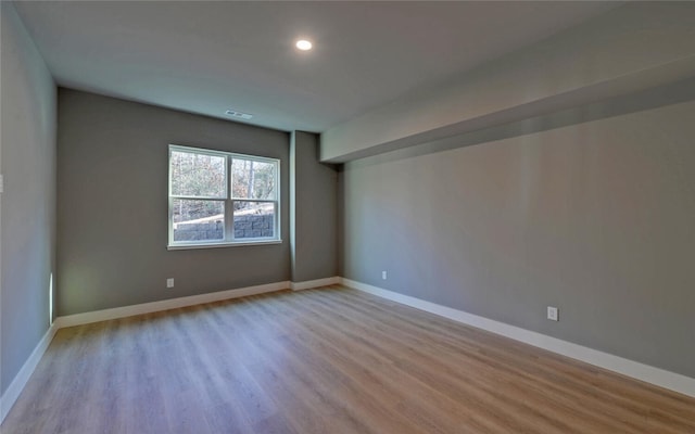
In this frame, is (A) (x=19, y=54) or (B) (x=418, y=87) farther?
(B) (x=418, y=87)

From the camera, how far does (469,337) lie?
339 centimetres

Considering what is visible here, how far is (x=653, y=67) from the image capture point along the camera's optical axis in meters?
2.14

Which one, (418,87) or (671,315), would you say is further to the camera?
(418,87)

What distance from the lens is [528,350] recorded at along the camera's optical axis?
3.07 metres

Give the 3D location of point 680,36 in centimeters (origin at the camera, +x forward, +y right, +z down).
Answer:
(201, 209, -113)

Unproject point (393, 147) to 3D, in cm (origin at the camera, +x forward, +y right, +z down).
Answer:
(451, 65, -99)

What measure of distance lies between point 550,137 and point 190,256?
4.71 meters

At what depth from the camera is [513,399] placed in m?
2.25

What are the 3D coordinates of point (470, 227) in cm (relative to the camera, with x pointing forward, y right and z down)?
(382, 147, 12)

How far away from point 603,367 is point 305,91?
3.97m

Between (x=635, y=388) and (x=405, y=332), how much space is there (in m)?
1.91

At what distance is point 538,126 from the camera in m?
3.20

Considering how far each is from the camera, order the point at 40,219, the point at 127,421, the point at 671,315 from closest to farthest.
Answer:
the point at 127,421 → the point at 671,315 → the point at 40,219

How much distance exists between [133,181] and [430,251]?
402 centimetres

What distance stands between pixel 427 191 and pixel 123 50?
3.60 m

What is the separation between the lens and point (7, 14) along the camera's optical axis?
2148 mm

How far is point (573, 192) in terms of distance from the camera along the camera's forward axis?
2.95 metres

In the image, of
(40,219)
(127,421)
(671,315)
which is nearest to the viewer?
(127,421)

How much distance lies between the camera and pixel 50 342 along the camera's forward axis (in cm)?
324

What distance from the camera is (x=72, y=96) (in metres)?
3.75

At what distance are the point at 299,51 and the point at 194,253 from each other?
128 inches

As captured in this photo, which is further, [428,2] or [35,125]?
[35,125]
